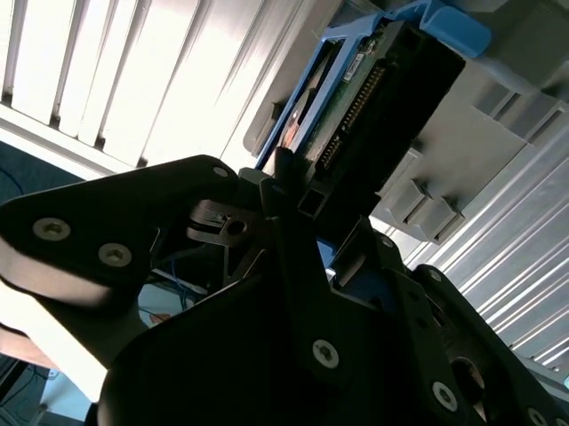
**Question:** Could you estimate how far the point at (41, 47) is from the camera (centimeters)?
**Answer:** The estimated depth of the point at (41, 47) from the camera is 27.2 centimeters.

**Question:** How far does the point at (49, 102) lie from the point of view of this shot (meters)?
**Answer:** Relative to the camera, the point at (49, 102) sits at a depth of 0.294 meters.

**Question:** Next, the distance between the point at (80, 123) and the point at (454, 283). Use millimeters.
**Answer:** Going straight from the point at (80, 123) to the point at (454, 283) covers 404 millimeters.

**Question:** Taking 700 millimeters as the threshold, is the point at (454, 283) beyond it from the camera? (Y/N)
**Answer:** N.

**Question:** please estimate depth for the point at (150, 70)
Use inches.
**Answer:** The point at (150, 70) has a depth from the camera of 11.0 inches.

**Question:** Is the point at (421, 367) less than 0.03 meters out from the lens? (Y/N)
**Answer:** N.

